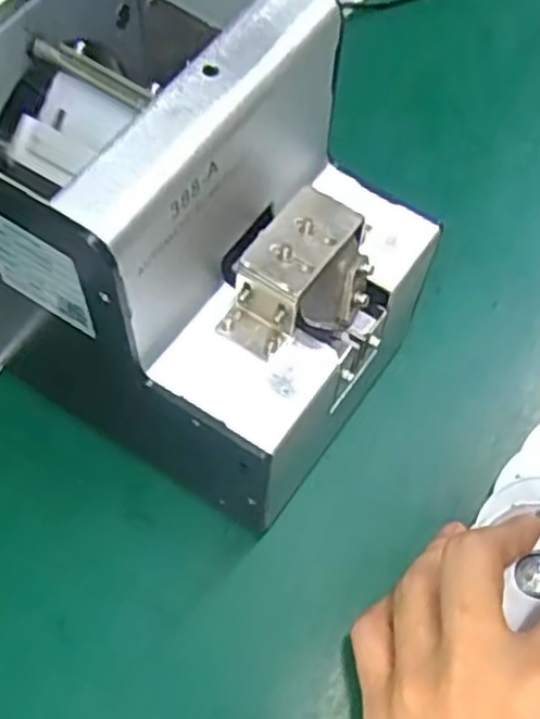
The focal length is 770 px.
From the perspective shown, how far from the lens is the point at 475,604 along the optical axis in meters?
0.24

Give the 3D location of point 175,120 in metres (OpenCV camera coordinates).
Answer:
(-0.027, -0.067, 0.247)

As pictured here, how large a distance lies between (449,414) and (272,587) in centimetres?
12.2

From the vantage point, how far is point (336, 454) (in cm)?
35.2

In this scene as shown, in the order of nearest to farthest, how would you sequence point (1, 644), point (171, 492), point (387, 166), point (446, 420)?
point (1, 644)
point (171, 492)
point (446, 420)
point (387, 166)

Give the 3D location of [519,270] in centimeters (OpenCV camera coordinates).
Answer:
(13.0, -4.2, 41.5)

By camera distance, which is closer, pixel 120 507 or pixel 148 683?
pixel 148 683

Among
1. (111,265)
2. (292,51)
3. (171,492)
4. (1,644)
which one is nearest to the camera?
(111,265)

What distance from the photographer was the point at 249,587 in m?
0.31

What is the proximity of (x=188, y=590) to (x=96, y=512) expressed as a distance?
53 mm

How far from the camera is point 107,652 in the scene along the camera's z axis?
0.29 metres

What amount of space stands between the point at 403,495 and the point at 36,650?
0.564ft

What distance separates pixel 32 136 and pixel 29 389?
113 millimetres

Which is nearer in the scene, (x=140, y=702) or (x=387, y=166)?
(x=140, y=702)

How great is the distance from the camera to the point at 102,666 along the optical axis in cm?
29.3

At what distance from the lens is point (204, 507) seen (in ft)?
1.08

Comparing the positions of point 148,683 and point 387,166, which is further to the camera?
point 387,166

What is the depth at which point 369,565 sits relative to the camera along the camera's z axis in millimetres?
322

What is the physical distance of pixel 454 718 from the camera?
22.6 centimetres

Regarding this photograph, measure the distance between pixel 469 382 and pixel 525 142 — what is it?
0.546 ft

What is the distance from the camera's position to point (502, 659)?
0.23m

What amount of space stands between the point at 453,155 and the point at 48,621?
1.084 feet

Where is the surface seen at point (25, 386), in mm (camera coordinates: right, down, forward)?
(-109, 14, 351)
